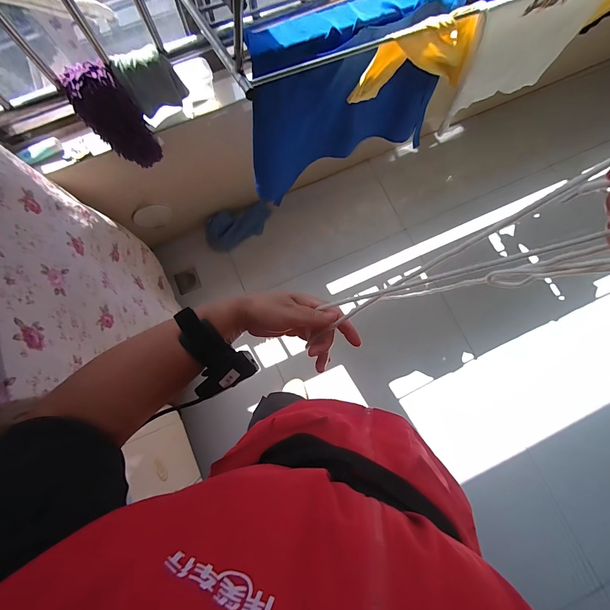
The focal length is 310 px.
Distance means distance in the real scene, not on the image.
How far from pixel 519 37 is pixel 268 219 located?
3.132 ft

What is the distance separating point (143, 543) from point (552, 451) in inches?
61.82

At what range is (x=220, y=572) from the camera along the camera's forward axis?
17.4 cm

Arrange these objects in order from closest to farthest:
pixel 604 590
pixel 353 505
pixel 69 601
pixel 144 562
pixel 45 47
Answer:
pixel 69 601 < pixel 144 562 < pixel 353 505 < pixel 45 47 < pixel 604 590

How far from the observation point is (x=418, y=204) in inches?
62.24

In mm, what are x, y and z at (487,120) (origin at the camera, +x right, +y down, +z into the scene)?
(857, -869, 1469)

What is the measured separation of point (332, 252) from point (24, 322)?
3.653ft

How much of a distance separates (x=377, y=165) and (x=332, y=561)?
5.097 feet

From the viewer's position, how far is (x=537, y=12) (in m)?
0.655

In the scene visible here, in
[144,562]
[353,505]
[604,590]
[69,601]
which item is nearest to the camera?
[69,601]

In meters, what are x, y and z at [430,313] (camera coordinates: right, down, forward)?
(0.531, 0.036, 1.322)

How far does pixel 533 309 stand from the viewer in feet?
4.366

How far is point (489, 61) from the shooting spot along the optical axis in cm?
73.5

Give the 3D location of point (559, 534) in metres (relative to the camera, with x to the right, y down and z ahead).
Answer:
(1.047, 0.942, 1.286)

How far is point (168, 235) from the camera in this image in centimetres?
128.2

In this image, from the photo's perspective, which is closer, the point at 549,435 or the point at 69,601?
the point at 69,601

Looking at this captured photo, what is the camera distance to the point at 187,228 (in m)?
1.320

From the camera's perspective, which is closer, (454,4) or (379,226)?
(454,4)

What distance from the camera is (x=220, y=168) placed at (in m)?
1.279

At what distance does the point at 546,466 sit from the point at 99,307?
5.616 feet

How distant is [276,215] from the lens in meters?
1.373

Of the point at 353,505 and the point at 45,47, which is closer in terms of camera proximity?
the point at 353,505

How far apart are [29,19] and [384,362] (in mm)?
1431
